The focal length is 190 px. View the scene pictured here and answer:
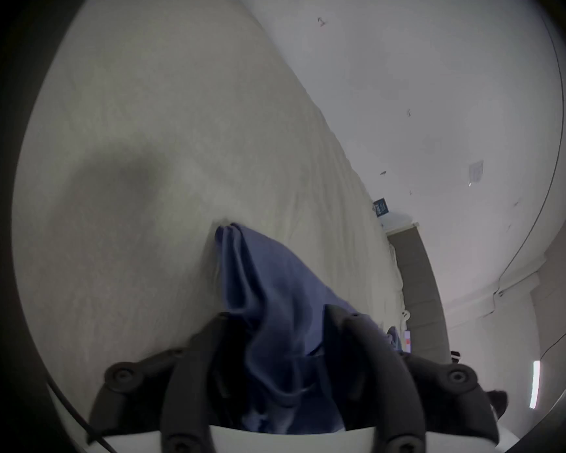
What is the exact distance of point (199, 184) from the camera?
3.83 inches

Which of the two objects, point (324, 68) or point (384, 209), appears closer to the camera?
point (324, 68)

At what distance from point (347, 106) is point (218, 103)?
95.0 centimetres

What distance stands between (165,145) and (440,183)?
5.262 feet

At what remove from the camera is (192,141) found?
0.099m

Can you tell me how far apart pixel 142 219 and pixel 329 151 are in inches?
20.05

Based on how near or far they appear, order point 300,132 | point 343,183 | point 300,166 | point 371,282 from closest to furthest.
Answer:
point 300,166
point 300,132
point 371,282
point 343,183

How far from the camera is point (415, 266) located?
1106 millimetres

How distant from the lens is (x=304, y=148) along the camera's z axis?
0.281 meters

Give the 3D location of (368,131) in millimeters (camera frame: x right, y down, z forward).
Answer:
(481, -549, 893)

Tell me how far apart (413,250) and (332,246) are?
1.336m

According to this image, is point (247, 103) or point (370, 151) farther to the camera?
point (370, 151)

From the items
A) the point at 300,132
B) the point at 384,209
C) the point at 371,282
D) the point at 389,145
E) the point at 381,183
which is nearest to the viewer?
the point at 300,132

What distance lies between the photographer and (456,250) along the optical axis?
4.957 ft

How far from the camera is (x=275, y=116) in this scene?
222mm

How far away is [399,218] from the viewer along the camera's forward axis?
1.370 meters

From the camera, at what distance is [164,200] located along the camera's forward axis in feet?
0.252

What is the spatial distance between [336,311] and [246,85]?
243 millimetres

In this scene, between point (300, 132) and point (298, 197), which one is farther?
point (300, 132)

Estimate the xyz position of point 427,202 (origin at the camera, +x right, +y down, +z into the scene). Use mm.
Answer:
(1172, -201, 1191)

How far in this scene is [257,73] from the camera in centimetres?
21.9

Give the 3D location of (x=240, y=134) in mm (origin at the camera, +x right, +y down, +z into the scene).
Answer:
(-37, -78, 142)

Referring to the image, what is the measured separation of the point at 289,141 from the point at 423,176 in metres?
1.300
